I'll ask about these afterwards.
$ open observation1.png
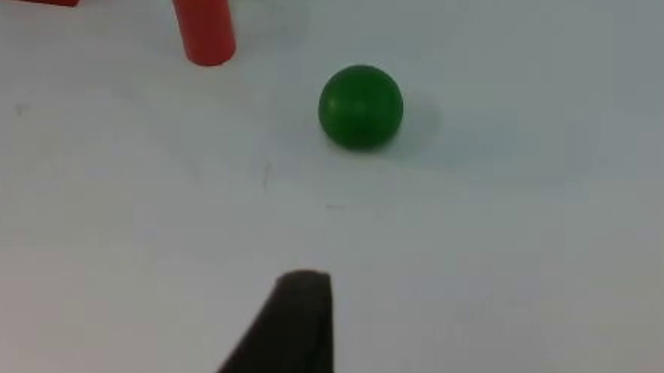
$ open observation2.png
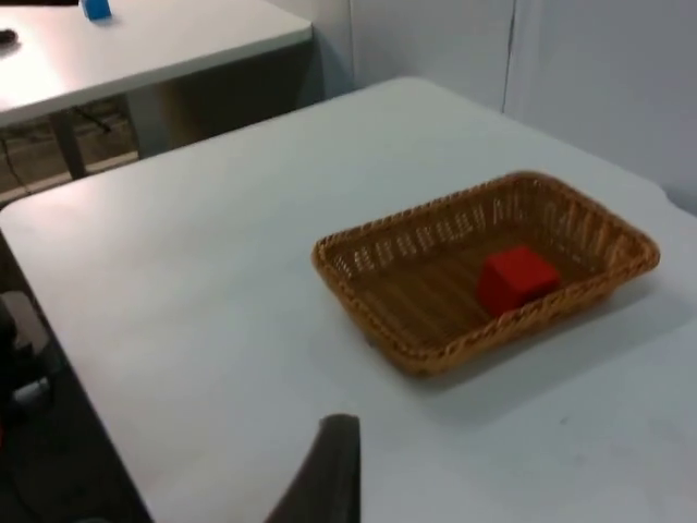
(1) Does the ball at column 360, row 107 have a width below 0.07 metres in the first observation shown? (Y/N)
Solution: Y
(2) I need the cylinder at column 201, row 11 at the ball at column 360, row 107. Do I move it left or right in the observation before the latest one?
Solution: right
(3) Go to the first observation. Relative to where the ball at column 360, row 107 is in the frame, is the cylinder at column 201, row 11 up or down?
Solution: up
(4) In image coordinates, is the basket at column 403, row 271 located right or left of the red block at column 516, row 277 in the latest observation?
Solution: left
